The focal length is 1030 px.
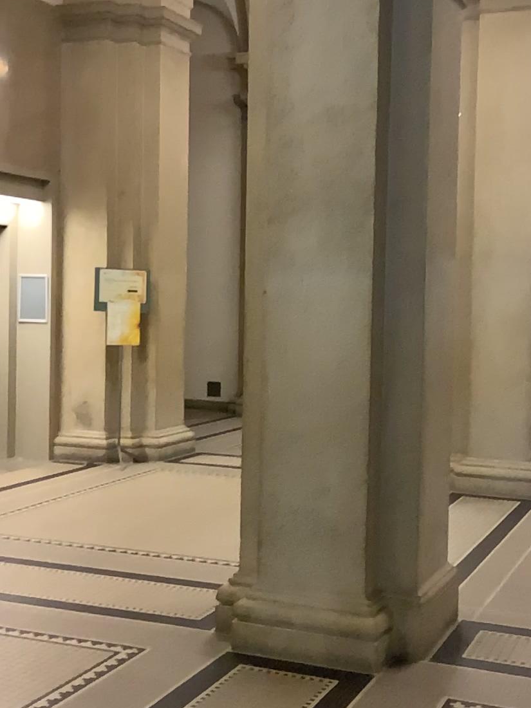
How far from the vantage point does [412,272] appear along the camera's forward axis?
4.50 meters

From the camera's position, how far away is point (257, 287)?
471cm

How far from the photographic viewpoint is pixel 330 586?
4.57m

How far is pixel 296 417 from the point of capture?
182 inches

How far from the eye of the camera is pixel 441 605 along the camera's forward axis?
15.6ft

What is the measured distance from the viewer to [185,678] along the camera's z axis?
4.28 m

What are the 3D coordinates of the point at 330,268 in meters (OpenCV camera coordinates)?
(0.29, -0.38, 4.49)

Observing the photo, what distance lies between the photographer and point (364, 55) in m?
4.38

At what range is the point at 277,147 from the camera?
4583 millimetres

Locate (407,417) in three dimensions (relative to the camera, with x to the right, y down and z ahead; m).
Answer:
(0.63, 0.28, 4.55)

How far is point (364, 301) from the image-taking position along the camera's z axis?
4433 mm
